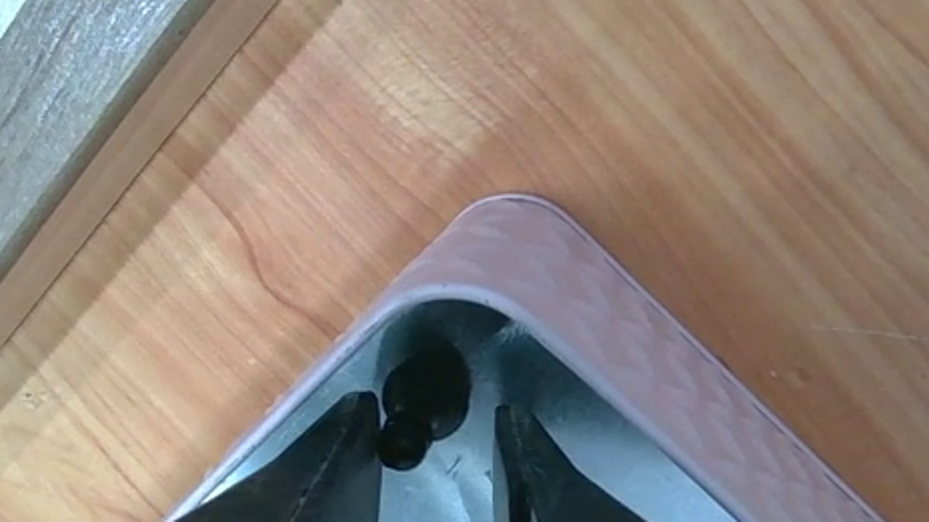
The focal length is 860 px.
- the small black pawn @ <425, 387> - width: 0.5 inches
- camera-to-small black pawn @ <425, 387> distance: 5.7 inches
